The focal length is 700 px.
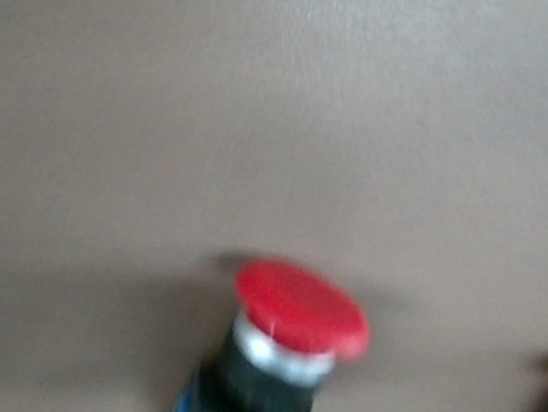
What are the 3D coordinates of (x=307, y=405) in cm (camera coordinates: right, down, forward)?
(0.9, 5.3, 18.6)

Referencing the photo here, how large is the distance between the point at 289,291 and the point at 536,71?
0.088m

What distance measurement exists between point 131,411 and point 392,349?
8.0 centimetres

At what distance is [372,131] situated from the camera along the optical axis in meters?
0.189

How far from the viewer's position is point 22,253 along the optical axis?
0.613ft

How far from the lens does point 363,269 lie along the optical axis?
0.201m

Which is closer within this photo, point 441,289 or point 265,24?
point 265,24

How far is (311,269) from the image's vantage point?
0.199m

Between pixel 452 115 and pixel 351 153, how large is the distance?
29 mm

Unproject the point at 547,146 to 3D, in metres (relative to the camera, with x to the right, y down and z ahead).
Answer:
(0.076, -0.017, 0.196)

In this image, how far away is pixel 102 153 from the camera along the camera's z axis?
18.2cm

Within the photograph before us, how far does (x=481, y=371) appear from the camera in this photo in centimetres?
21.5

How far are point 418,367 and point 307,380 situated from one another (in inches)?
1.89

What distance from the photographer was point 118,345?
0.651 feet

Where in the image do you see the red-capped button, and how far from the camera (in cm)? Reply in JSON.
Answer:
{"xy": [274, 387], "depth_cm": 17.9}

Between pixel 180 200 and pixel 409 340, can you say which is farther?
pixel 409 340

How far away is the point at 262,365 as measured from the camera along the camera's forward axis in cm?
17.8
